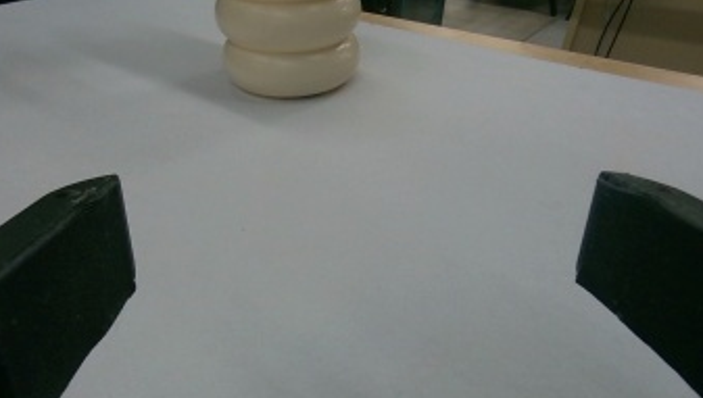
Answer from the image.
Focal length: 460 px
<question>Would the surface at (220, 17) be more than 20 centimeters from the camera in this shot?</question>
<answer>Yep</answer>
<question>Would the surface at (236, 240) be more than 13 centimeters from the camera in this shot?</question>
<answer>Yep</answer>
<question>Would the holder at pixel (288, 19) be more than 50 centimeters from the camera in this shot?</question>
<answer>Nope</answer>
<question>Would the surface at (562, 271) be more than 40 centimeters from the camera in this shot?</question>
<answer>Nope</answer>
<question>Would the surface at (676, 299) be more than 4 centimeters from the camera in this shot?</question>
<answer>Yep</answer>
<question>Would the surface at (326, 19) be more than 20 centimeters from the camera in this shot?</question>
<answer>Yep</answer>
